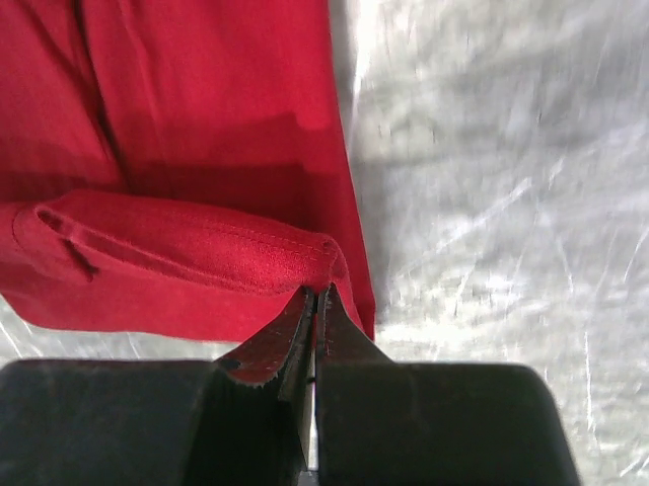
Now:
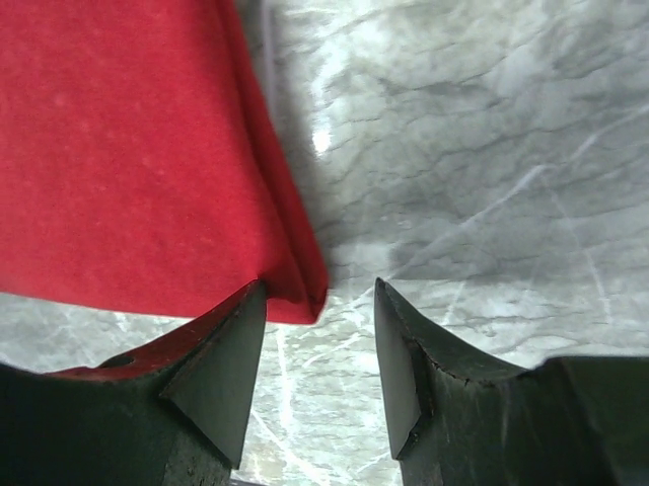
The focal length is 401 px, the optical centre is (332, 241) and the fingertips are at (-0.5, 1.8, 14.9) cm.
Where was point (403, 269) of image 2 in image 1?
[431, 256]
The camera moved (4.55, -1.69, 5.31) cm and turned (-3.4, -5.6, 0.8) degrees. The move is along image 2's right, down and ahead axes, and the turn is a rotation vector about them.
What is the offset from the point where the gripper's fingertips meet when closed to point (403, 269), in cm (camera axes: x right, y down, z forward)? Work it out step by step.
In image 1: (431, 256)
Lens distortion: small
Without the rotation = (431, 256) rotated by (3.4, 5.6, -0.8) degrees = (474, 231)
Disparity in x = 474 - 403 = 71 px
Pixels from centre = 474 - 332 = 142 px
Depth = (focal length * move right - pixels from centre * move ahead) / disparity = (401 * 4.55 - 142 * 5.31) / 71 = (1824.55 - 754.02) / 71 = 1070.53 / 71 = 15.1 cm
Right of the camera = (x - centre x) * depth / focal length = (403 - 332) * 15.1 / 401 = 2.7 cm
Down from the camera = (y - centre y) * depth / focal length = (269 - 241) * 15.1 / 401 = 1.1 cm
Offset = (right, down, depth) - fingertips = (2.7, 1.1, 15.1) - (-0.5, 1.8, 14.9) = (3.2, -0.7, 0.2) cm
Between the fingers? maybe
